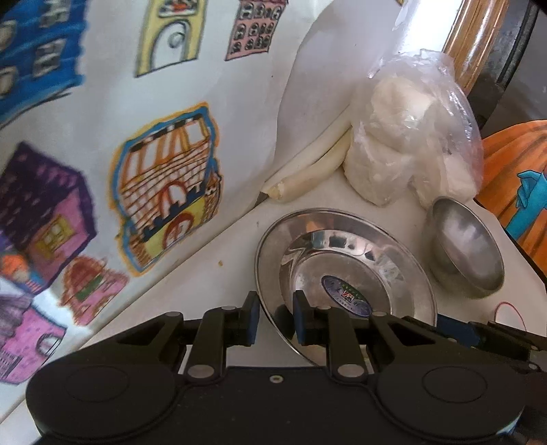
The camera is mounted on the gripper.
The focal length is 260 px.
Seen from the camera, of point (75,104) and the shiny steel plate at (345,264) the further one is the shiny steel plate at (345,264).
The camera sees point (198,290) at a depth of 6.9in.
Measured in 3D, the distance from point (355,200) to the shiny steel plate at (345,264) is 3.8in.
